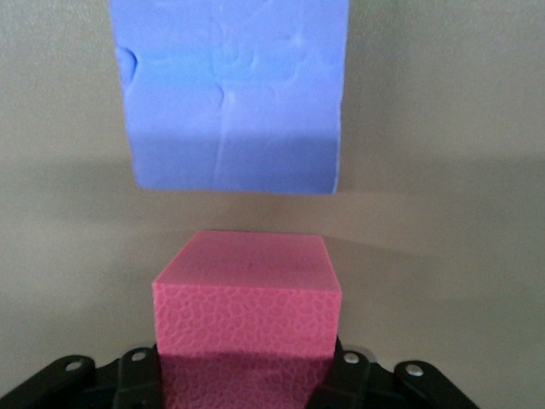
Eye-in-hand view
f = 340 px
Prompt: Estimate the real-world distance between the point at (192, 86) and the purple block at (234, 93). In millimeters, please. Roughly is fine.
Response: The segment joining the point at (192, 86) and the purple block at (234, 93) has a length of 12mm.

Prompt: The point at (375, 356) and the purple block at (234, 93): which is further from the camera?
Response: Checking the point at (375, 356) against the purple block at (234, 93), the farther from the camera turns out to be the point at (375, 356).

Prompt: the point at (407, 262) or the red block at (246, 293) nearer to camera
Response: Of the point at (407, 262) and the red block at (246, 293), the shallower in depth is the red block at (246, 293).

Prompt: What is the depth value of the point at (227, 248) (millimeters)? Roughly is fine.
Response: From where the picture was taken, the point at (227, 248) is about 133mm away.

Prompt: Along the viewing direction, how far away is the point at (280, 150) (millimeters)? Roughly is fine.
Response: The z-distance from the camera to the point at (280, 150) is 96mm.

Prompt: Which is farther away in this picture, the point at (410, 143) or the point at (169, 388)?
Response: As for the point at (410, 143) and the point at (169, 388), the farther away is the point at (410, 143).

